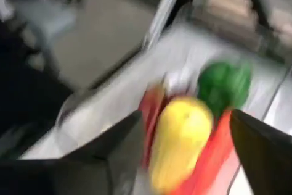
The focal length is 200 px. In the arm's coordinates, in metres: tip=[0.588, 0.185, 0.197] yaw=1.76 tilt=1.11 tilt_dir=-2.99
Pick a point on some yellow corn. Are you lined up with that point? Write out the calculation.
Yellow corn: at (179, 136)
Where the gripper would land if it went straight down: (169, 185)
Offset right in the image ≈ 0.007 m
Offset up in the image ≈ 0.034 m
Image right, in the arm's axes = (cos(yaw), sin(yaw)) = (cos(1.76), sin(1.76)) = (-0.188, 0.982)
Image up, in the arm's axes = (-sin(yaw), cos(yaw)) = (-0.982, -0.188)
Move = offset right × image right + offset up × image up = 0.007 × (-0.188, 0.982) + 0.034 × (-0.982, -0.188) = (-0.035, 0.000) m
Target = tip + move = (0.588, 0.185) + (-0.035, 0.000) = (0.553, 0.185) m
Length of the move = √((-0.035)² + 0.000²) = 0.035 m
Lined up (within 0.02 m)? 0.035 ≥ 0.02, so no
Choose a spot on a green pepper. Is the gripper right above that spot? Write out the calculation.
Green pepper: at (225, 84)
Where the gripper would land if it went straight down: (169, 185)
Offset right in the image ≈ 0.070 m
Offset up in the image ≈ 0.115 m
Image right, in the arm's axes = (cos(yaw), sin(yaw)) = (cos(1.76), sin(1.76)) = (-0.188, 0.982)
Image up, in the arm's axes = (-sin(yaw), cos(yaw)) = (-0.982, -0.188)
Move = offset right × image right + offset up × image up = 0.070 × (-0.188, 0.982) + 0.115 × (-0.982, -0.188) = (-0.126, 0.047) m
Target = tip + move = (0.588, 0.185) + (-0.126, 0.047) = (0.462, 0.232) m
Length of the move = √((-0.126)² + 0.047²) = 0.134 m
Lined up (within 0.02 m)? 0.134 ≥ 0.02, so no
